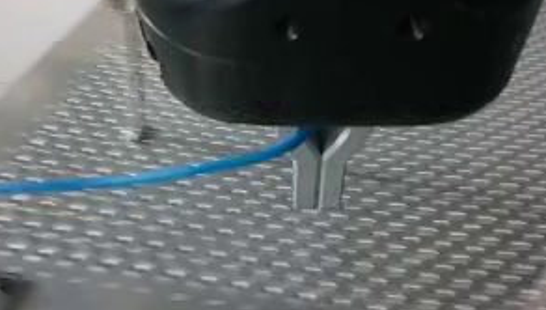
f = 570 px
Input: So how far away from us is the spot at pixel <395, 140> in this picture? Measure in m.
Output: 0.454
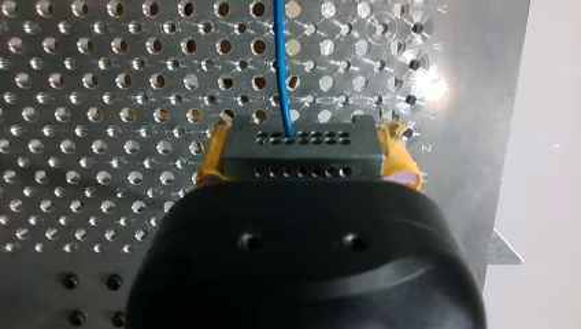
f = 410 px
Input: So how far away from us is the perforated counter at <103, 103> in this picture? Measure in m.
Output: 0.248
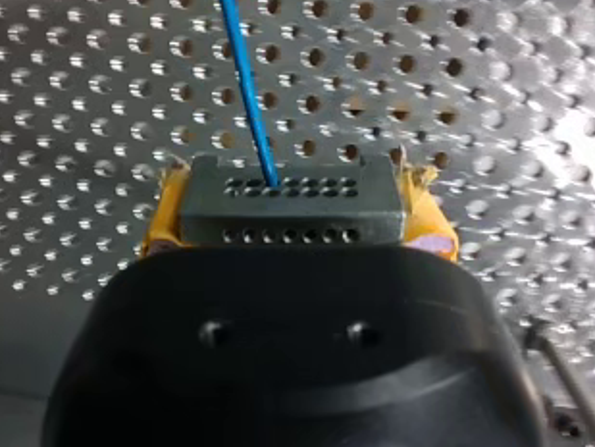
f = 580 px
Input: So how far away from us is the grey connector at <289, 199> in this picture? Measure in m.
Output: 0.123
